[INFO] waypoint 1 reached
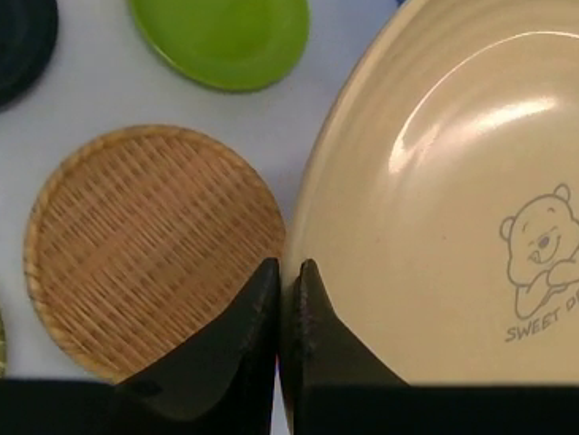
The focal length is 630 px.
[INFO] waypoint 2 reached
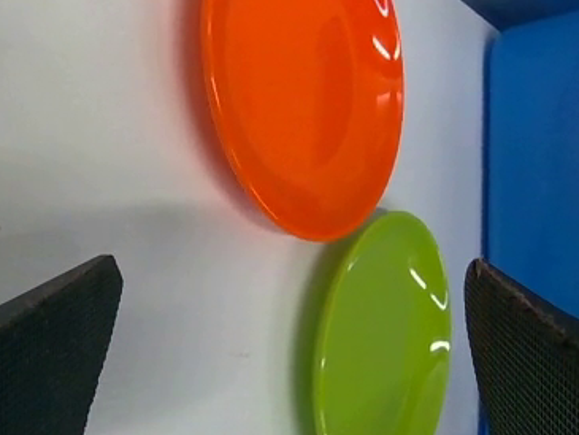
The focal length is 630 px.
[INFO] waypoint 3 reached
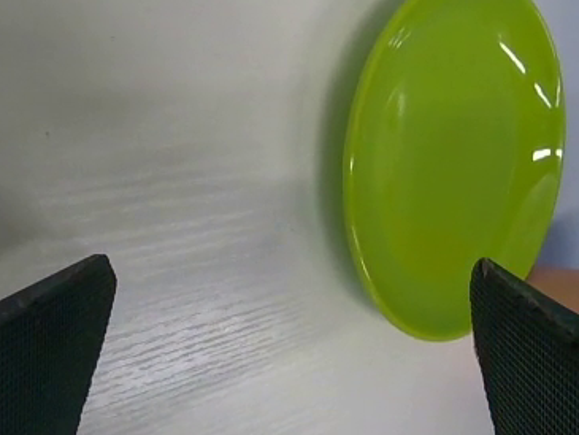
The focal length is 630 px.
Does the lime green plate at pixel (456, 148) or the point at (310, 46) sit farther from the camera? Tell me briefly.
The lime green plate at pixel (456, 148), I'd say.
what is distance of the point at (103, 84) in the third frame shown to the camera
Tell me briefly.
Depth: 16.4 cm.
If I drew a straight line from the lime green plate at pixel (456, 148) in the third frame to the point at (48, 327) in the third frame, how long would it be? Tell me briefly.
18.9 cm or so.
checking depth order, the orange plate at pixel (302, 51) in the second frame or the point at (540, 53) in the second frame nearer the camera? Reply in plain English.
Should be the orange plate at pixel (302, 51) in the second frame.
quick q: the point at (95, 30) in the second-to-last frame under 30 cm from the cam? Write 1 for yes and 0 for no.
1
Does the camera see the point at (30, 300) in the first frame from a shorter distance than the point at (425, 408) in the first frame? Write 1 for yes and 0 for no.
0
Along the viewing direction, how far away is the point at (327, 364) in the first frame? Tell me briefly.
Around 8.5 cm.
